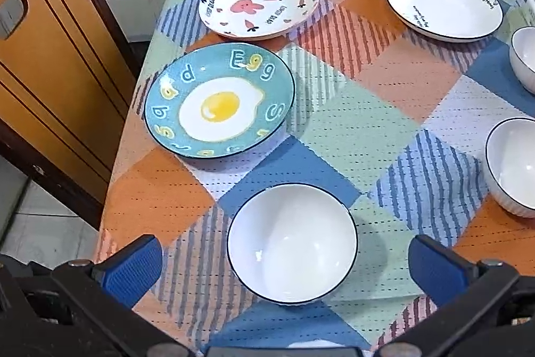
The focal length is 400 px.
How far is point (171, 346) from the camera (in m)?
0.063
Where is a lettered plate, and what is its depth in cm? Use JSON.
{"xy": [263, 2], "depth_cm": 64.6}
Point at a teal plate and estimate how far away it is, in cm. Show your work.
Location: (224, 96)
Endpoints: (145, 119), (293, 82)
Apparent size = sqrt((293 - 145)**2 + (119 - 82)**2) = 153 px
Actual size ~ 19.6 cm
Depth = focal length * actual size / apparent size = 400 * 19.6 / 153 = 51.2 cm
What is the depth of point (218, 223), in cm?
43.4
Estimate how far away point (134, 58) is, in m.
0.825
